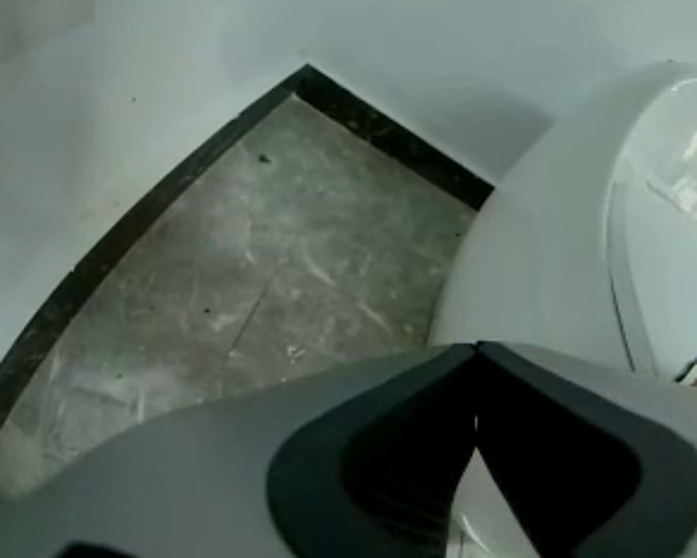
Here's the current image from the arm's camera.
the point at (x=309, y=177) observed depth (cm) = 73.4
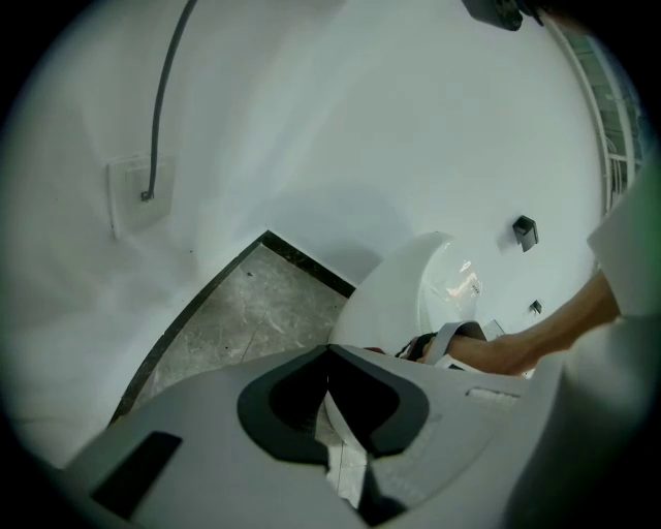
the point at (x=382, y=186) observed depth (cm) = 60.1
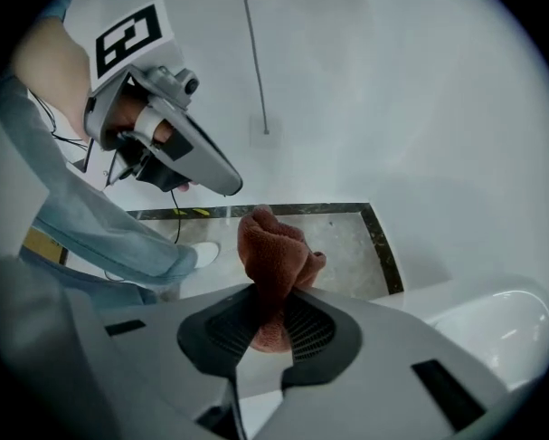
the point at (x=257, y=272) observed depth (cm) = 8.6
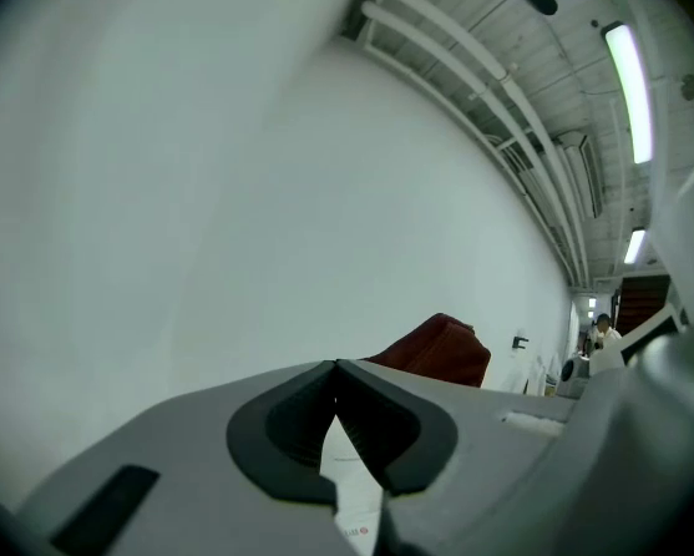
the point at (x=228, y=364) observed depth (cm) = 53.1
